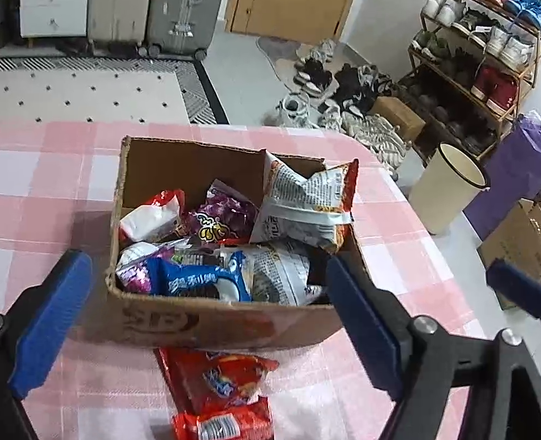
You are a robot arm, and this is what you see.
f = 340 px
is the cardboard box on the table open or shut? open at the top
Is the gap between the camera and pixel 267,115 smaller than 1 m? no
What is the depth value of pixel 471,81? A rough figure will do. approx. 1.34 m
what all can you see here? A cardboard box of shiny packets, two red packets on the table, gripper fingers, a cream bin, a shoe rack and shoes on the floor.
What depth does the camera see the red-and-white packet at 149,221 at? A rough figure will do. approx. 0.26 m
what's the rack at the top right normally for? storing shoes
